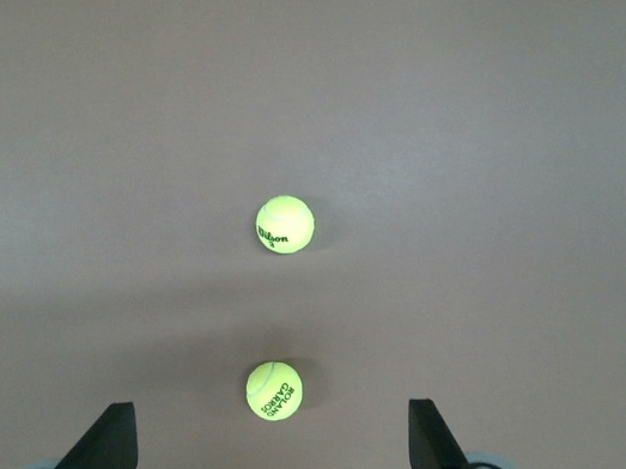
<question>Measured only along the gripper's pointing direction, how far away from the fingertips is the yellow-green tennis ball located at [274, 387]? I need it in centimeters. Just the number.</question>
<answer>35.0</answer>
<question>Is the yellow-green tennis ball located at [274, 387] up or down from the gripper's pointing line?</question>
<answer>down</answer>
